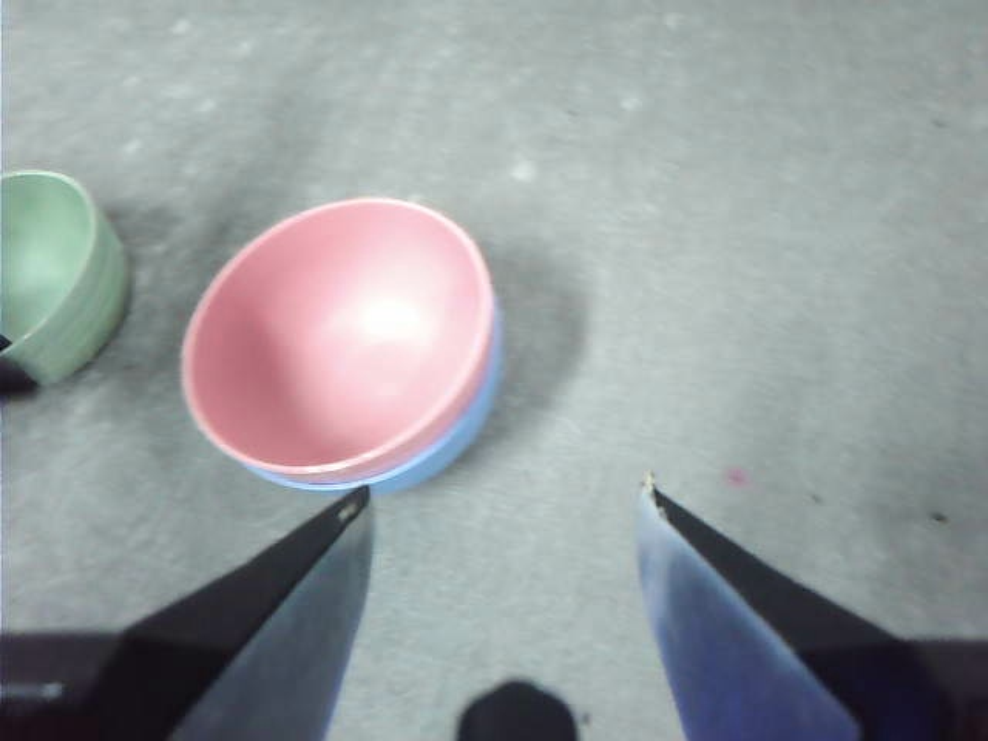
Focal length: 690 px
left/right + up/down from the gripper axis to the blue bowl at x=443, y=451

Shift 2.7 cm left and 7.4 cm down.

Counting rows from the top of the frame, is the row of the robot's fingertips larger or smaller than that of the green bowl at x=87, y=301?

The row number is larger for the robot's fingertips.

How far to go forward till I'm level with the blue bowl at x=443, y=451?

Roughly 15.9 cm ahead of the tips.

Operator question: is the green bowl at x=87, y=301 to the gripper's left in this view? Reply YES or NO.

YES

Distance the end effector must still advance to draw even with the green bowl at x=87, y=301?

Looks like 27.5 cm.

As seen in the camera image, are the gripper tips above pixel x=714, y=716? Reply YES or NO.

YES.

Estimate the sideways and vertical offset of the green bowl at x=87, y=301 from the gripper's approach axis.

Shift 24.1 cm left and 3.8 cm down.

